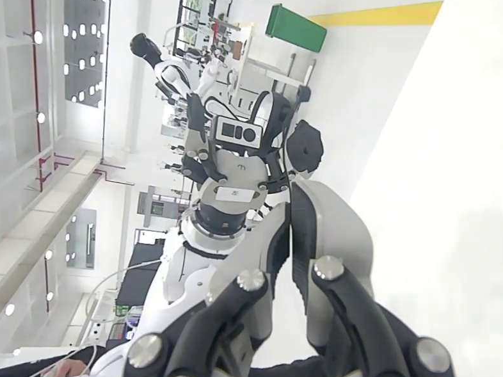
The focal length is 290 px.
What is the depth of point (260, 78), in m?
2.855
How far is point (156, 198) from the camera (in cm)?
681.9
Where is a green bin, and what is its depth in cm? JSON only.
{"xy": [285, 25], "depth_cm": 227.5}
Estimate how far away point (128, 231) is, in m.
6.596
